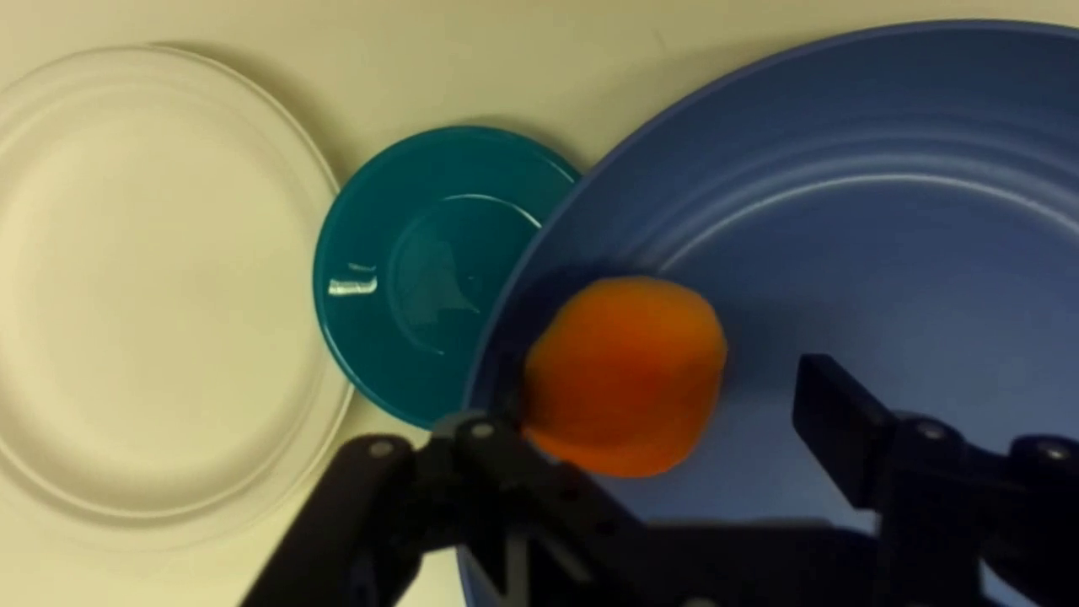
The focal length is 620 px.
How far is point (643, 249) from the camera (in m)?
0.185
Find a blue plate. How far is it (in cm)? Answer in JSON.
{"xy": [910, 253], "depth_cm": 18.8}
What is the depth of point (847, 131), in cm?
17.3
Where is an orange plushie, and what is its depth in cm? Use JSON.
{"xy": [632, 372], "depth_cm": 15.1}
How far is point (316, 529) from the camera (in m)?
0.093
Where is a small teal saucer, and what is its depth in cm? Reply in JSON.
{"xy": [422, 278], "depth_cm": 20.4}
